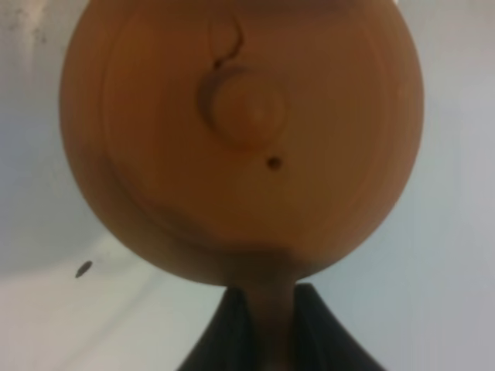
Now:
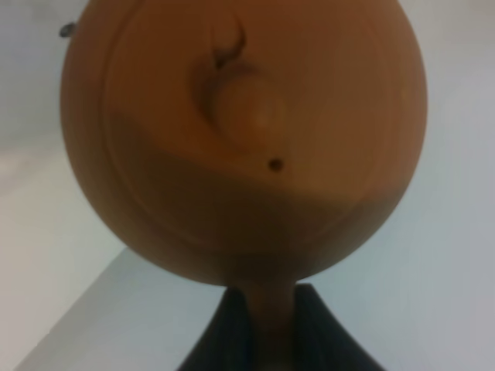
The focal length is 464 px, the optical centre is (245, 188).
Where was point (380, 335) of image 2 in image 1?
out of view
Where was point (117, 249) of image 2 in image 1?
hidden
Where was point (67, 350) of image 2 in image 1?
out of view
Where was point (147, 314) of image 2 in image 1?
hidden
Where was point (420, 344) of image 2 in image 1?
out of view
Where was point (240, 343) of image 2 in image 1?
on the gripper
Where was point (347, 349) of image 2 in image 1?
on the gripper
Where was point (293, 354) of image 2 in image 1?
on the gripper
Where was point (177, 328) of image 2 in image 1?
hidden
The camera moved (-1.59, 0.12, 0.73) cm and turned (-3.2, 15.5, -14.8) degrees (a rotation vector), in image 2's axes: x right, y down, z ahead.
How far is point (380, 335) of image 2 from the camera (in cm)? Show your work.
Match in image 1: out of view, so can't triangulate
Depth by eye ≈ 38.6 cm
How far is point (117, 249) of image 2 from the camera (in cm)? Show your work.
Match in image 1: hidden, so can't triangulate
Depth by eye ≈ 37.8 cm
